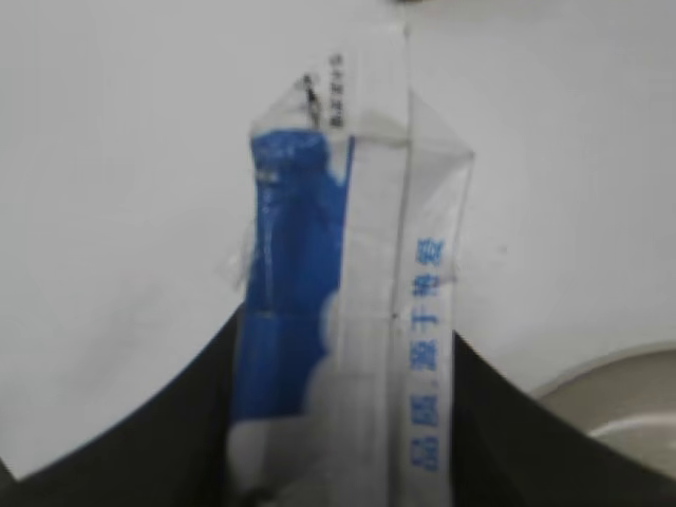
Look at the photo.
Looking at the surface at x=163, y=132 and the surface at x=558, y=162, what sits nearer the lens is the surface at x=558, y=162.
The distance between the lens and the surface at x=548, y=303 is 19.6 cm.
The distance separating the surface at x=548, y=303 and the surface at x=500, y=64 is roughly 9.7 cm.
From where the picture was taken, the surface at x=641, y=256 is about 19.0 cm away.
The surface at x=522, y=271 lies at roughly 20.0 cm from the camera.
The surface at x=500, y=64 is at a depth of 21.2 cm.
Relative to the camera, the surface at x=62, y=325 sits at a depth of 25.6 cm.
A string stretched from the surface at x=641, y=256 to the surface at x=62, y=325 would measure 25.6 cm.
